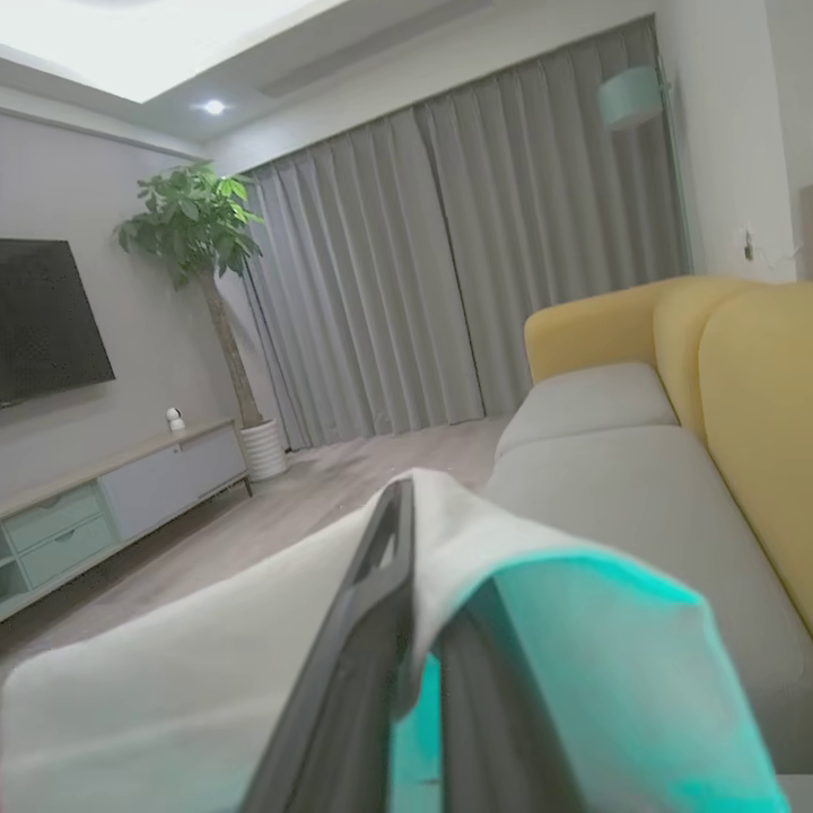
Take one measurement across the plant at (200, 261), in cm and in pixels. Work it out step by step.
Actual span ≈ 160.2 cm
Edge pixels: (170, 172), (255, 426)
Apparent span = √((255 − 170)² + (426 − 172)²) = 268 px
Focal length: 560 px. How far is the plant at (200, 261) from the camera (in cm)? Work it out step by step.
Distance = focal length × actual span ÷ apparent span = 560 × 160.2 ÷ 268 = 334.7 cm
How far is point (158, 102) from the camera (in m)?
3.245
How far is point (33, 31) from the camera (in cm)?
244.9
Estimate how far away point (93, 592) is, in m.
2.461
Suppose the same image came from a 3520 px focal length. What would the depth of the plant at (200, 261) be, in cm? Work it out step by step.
Distance = focal length × actual span ÷ apparent span = 3520 × 160.2 ÷ 268 = 2104.1 cm
